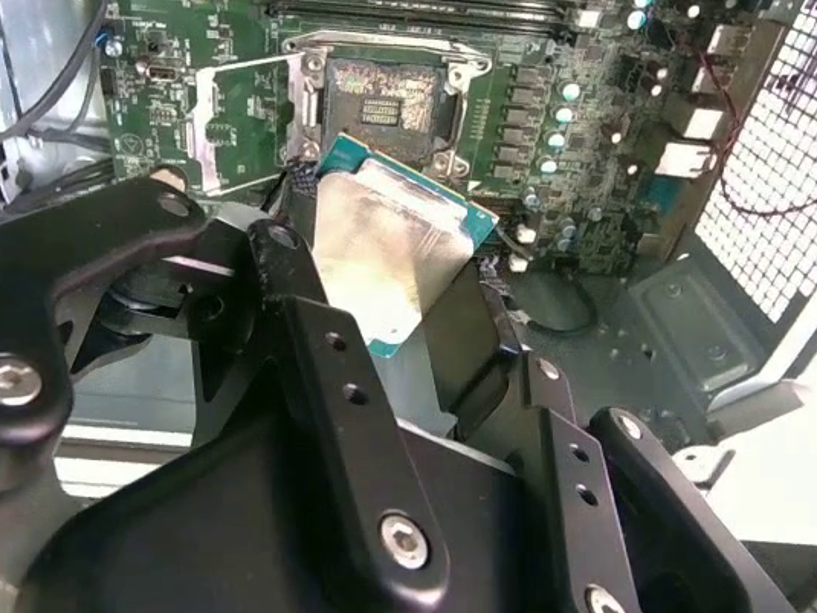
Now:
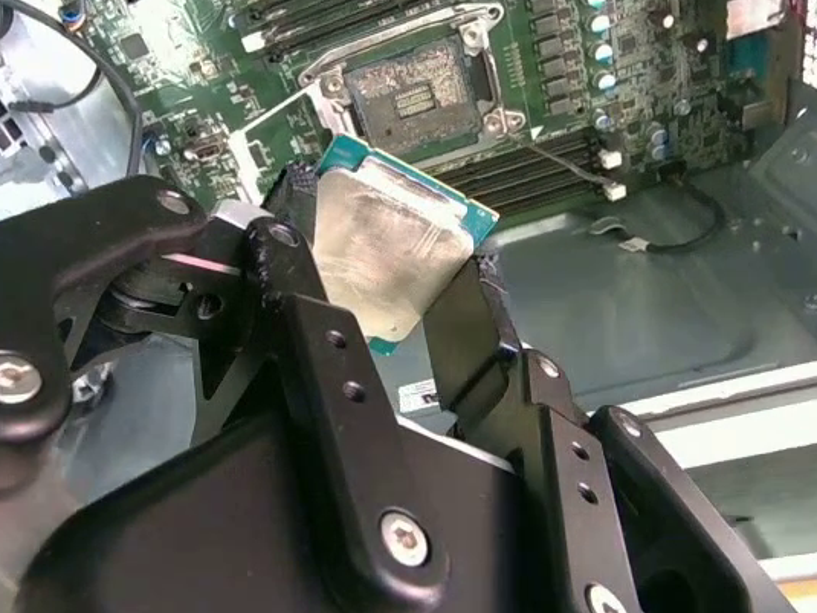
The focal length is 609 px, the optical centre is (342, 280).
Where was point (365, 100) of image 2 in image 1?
[337, 91]
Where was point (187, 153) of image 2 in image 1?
[138, 65]
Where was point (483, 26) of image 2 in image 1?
[469, 72]
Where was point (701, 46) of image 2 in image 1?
[631, 170]
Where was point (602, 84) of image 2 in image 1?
[543, 167]
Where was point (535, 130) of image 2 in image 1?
[472, 183]
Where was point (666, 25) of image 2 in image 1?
[613, 140]
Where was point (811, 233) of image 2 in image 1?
[664, 357]
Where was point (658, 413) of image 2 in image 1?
hidden
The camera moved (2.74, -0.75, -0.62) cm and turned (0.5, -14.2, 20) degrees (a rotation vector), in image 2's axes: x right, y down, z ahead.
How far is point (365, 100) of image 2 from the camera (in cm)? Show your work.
Match in image 1: (337, 91)
Lens distortion: small
With the camera's turn undone = (337, 91) rotated by (-0.5, 14.2, -20) degrees = (422, 81)
Parallax in x = 422 − 365 = 57 px
Pixels from centre = 422 − 342 = 80 px
Depth = (focal length × move right − pixels from centre × move ahead) / parallax = (609 × 2.74 − 80 × (-0.62)) / 57 = (1668.66 − (-49.6)) / 57 = 1718.26 / 57 = 30.1 cm
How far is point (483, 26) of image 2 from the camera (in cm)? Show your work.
Match in image 1: (469, 72)
Lens distortion: small
With the camera's turn undone = (469, 72) rotated by (-0.5, 14.2, -20) degrees = (548, 3)
Parallax in x = 548 − 483 = 65 px
Pixels from centre = 548 − 342 = 206 px
Depth = (focal length × move right − pixels from centre × move ahead) / parallax = (609 × 2.74 − 206 × (-0.62)) / 65 = (1668.66 − (-127.72)) / 65 = 1796.38 / 65 = 27.6 cm
